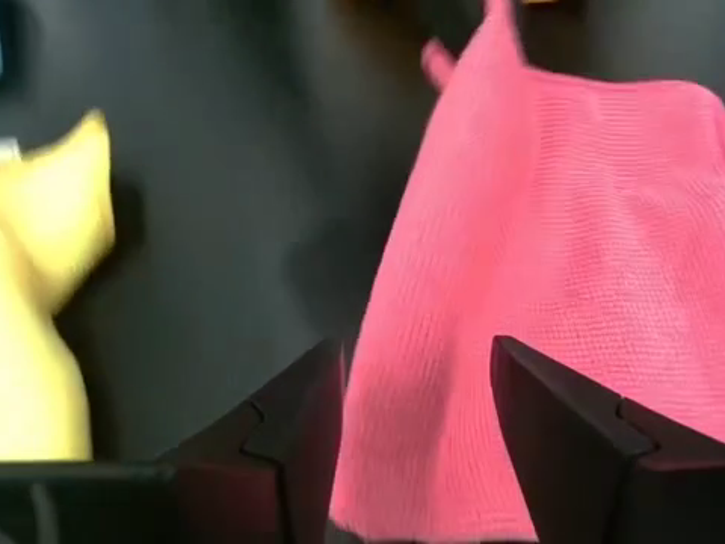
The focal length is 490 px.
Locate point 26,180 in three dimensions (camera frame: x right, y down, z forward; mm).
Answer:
(-145, -39, 214)

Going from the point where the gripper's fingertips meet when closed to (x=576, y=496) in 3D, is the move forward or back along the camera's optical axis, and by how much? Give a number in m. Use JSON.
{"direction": "back", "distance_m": 0.039}

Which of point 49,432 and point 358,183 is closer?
point 49,432

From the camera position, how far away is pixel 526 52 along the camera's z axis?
24.0 cm

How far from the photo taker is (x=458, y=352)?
0.126 m

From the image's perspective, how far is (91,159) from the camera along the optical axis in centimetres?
21.5

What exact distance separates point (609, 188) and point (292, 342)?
0.118m

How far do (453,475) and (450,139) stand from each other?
0.288 ft

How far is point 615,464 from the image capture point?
0.198 ft

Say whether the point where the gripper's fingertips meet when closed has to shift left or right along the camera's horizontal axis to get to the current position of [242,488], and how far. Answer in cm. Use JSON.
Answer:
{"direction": "left", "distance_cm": 2.5}

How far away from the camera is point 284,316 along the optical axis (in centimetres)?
18.0

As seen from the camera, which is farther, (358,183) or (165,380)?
(358,183)

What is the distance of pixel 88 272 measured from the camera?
20.4 centimetres

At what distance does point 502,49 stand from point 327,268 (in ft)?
0.316

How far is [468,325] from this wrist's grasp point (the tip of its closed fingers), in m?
0.026

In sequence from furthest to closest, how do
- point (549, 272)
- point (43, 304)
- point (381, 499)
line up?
point (43, 304) → point (549, 272) → point (381, 499)

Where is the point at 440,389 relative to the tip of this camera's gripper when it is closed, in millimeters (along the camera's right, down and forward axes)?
(6, 9, 12)

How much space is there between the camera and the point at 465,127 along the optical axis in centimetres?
13.4

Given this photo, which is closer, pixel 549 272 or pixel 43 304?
pixel 549 272

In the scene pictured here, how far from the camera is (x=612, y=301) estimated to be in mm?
139

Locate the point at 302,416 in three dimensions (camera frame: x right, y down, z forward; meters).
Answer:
(-0.008, 0.020, 0.069)

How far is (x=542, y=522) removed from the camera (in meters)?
0.081

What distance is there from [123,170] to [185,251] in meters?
0.066

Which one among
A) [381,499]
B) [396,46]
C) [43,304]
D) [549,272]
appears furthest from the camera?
[396,46]

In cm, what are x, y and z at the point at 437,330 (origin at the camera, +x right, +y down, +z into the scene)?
(1.8, 1.4, 11.9)

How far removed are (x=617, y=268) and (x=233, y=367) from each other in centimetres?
12.9

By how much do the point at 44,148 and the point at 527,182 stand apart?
237mm
